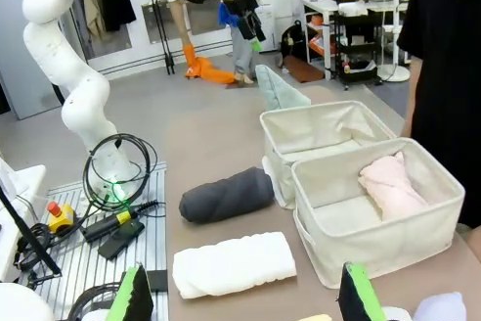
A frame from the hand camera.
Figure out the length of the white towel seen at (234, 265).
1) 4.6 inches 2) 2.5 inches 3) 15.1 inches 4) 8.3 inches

4) 8.3 inches

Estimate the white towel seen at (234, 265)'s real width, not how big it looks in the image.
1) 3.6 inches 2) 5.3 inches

1) 3.6 inches

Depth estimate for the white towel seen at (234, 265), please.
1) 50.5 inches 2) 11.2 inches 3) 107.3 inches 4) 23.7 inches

4) 23.7 inches

